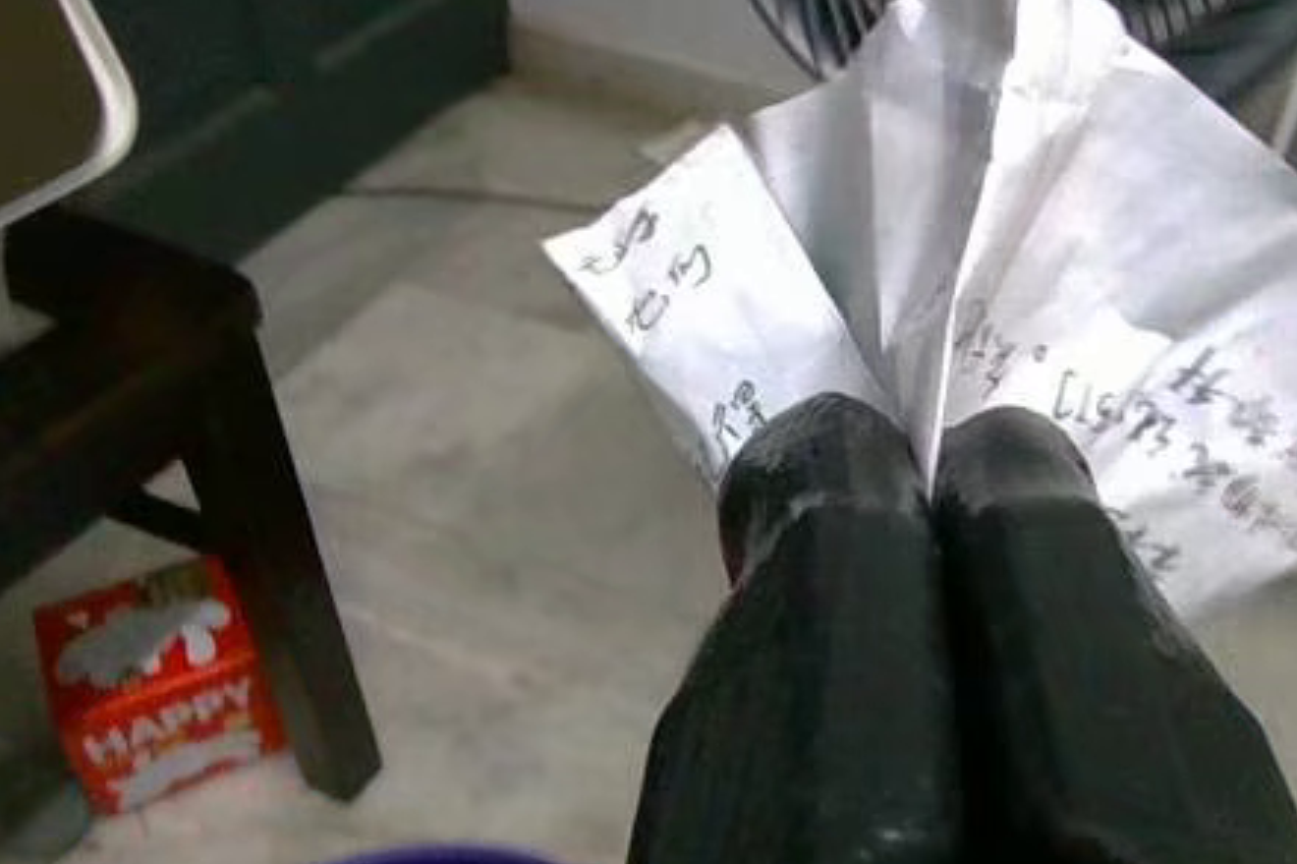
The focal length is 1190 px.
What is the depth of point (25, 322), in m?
0.546
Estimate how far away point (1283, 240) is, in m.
0.119
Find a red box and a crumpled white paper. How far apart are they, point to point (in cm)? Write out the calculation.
Red box: at (151, 673), depth ≈ 79.1 cm
Crumpled white paper: at (1021, 249), depth ≈ 11.8 cm
Gap across the image ≈ 49.5 cm
Depth gap = 79.1 − 11.8 = 67.3 cm
Straight-line distance = √(gap across the image² + depth gap²) = √(49.5² + 67.3²) = 83.5 cm
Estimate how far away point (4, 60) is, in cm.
42.7
